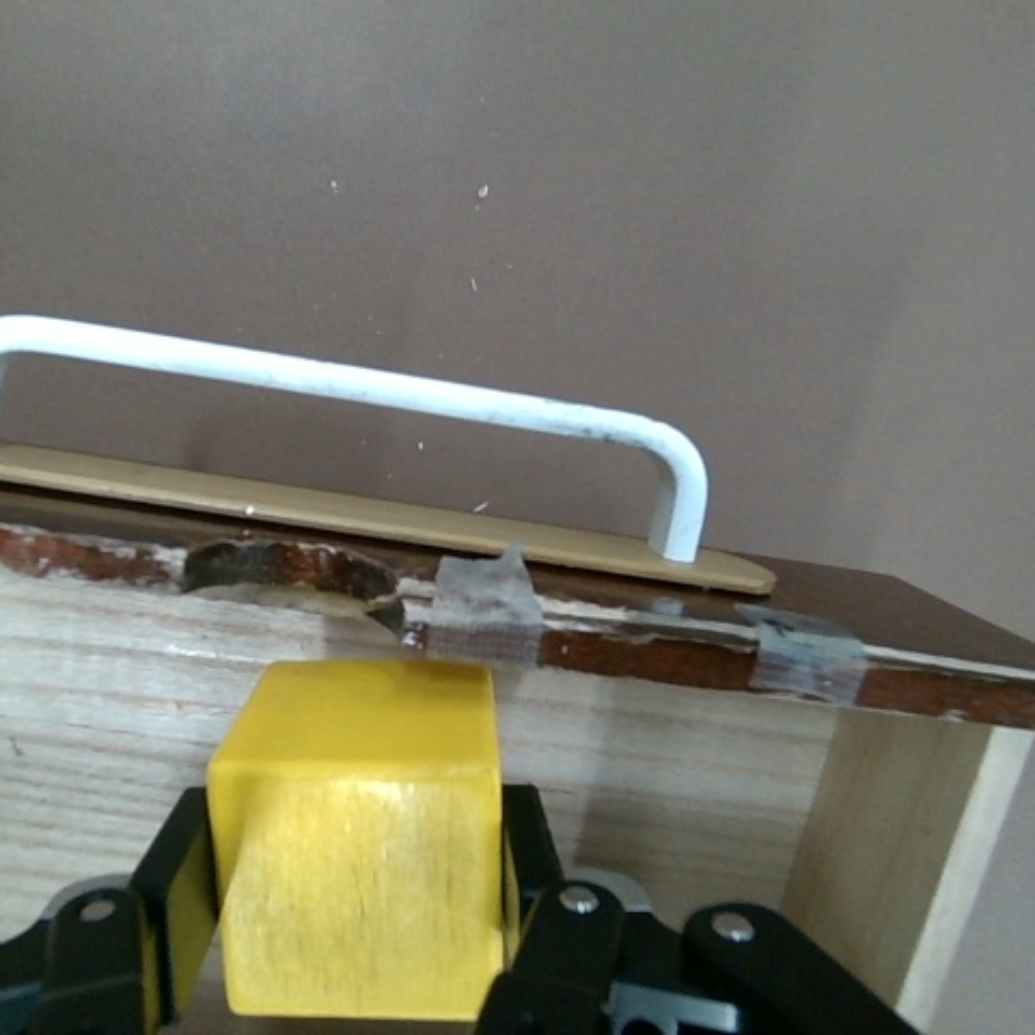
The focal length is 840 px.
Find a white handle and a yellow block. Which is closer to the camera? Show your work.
White handle: at (326, 389), depth ≈ 17.3 cm
Yellow block: at (359, 842), depth ≈ 13.8 cm
Comparison: 13.8 < 17.3
Closer: yellow block
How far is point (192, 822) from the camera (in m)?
0.142
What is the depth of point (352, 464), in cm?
32.8
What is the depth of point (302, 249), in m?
0.307
